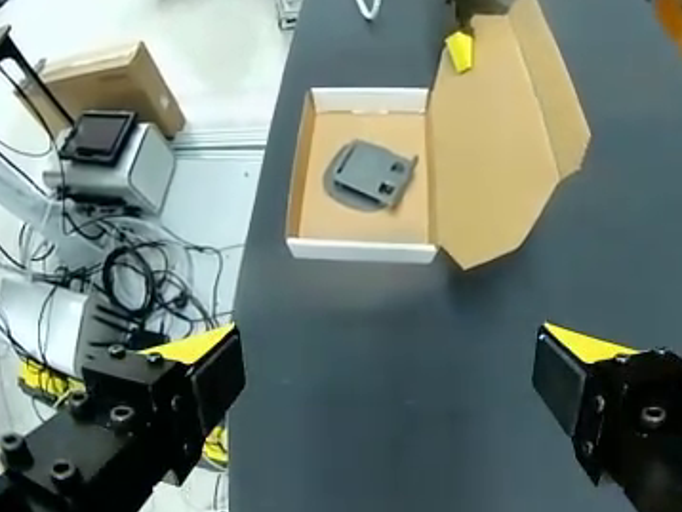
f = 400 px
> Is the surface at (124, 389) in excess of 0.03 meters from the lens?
Yes
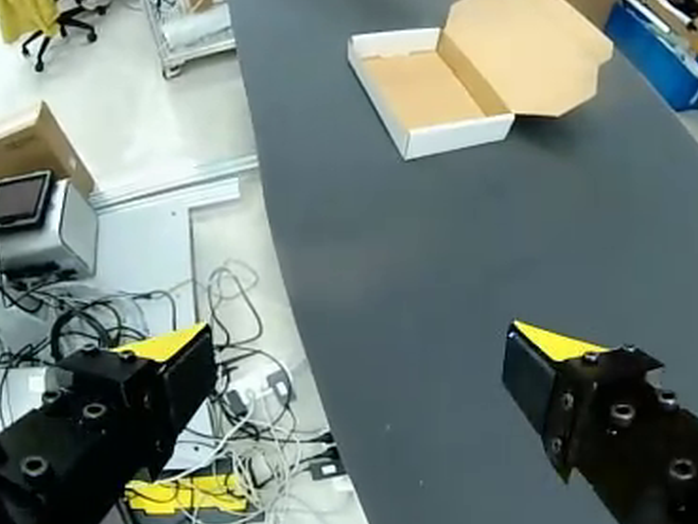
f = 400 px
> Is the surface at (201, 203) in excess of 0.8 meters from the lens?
Yes
